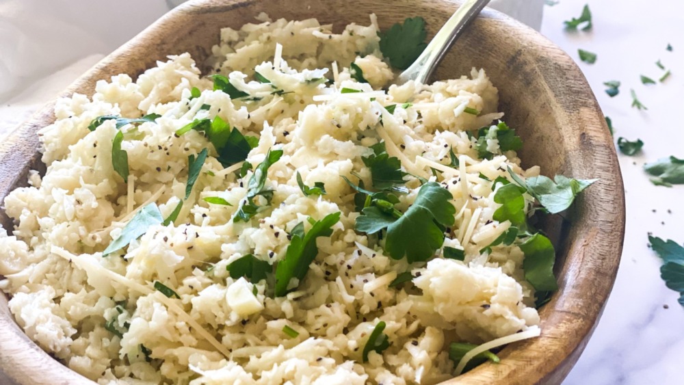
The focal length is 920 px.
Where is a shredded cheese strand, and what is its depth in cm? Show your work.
Location: (143, 290)
Endpoints: (53, 246), (229, 353)
Size in pixels = √((229 − 53)² + (353 − 246)²) = 206 px
Real size ≈ 6.0 cm
Distance = focal length × real size ÷ size in pixels = 920 × 6.0 ÷ 206 = 26.8 cm
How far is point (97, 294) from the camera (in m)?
0.280
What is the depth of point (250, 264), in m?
0.272
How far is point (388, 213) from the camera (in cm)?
27.9
